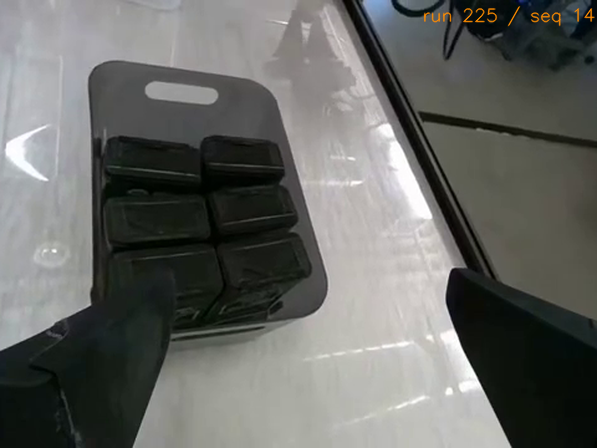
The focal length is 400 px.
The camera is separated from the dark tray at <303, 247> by 26 cm.
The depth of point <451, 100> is 223 cm.
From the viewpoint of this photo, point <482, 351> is 9 cm away.
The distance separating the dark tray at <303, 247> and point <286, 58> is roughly 32 cm.
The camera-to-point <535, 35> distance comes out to 271 cm.
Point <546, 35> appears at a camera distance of 275 cm.
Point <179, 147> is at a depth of 26 cm.
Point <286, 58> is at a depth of 50 cm.
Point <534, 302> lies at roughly 9 cm from the camera.
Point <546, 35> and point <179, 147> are 328 cm apart.
